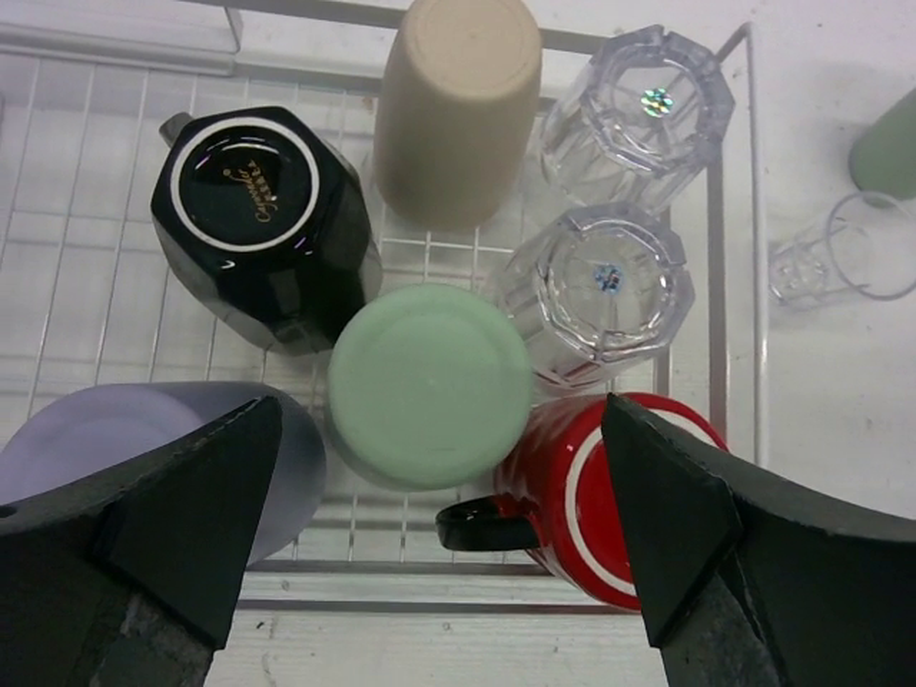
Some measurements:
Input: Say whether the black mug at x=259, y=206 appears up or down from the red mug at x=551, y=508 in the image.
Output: Up
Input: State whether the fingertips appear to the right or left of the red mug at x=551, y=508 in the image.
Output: Left
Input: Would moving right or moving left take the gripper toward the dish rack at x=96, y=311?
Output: Left
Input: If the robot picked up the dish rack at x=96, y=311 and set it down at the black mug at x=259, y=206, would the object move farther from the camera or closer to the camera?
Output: Closer
